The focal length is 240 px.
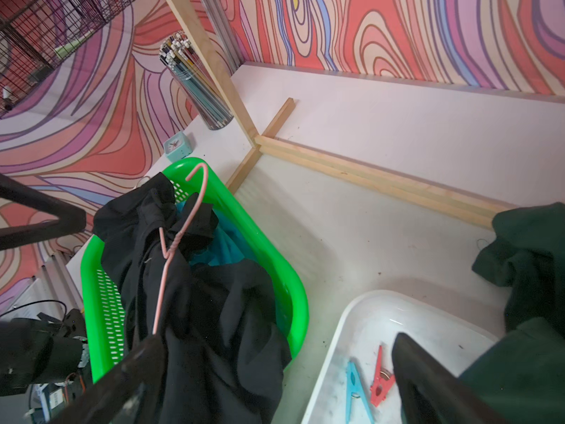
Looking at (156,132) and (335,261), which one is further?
(156,132)

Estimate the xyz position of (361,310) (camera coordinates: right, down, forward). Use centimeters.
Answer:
(9.2, 10.8, 28.0)

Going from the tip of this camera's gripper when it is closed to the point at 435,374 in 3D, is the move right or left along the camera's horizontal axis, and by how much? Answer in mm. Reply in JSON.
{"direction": "right", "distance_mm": 41}

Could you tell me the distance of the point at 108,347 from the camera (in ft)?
1.02

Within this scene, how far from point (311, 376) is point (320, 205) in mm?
236

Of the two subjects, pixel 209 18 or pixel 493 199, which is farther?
pixel 209 18

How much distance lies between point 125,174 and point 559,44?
35.60 inches

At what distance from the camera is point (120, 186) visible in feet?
2.16

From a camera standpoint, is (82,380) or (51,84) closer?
(82,380)

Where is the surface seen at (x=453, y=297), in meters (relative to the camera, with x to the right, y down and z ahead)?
(0.211, 0.098, 0.295)

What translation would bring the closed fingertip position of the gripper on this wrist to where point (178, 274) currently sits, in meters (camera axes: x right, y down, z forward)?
(-0.116, 0.012, 0.160)

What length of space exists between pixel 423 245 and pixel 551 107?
29.0cm

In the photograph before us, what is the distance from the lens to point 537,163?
33.8cm

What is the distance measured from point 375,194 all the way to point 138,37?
2.132 feet

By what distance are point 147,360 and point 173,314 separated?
0.627 feet

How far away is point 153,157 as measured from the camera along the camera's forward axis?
696 millimetres

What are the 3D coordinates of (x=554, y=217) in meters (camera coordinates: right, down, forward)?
(0.266, 0.005, 0.236)

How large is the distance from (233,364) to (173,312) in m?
0.08

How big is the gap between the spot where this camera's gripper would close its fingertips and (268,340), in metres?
0.15

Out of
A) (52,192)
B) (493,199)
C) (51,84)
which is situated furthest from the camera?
(52,192)

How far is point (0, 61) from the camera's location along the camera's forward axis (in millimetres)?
415

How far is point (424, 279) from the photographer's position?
1.031 feet

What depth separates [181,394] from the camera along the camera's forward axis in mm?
75

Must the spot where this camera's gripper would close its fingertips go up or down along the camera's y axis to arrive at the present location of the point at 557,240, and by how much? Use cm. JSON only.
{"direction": "up", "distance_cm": 2.6}

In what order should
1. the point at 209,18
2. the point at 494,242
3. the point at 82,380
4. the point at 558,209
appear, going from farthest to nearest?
the point at 209,18 → the point at 82,380 → the point at 494,242 → the point at 558,209

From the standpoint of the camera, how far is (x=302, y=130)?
0.52m

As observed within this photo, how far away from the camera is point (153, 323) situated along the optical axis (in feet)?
0.74
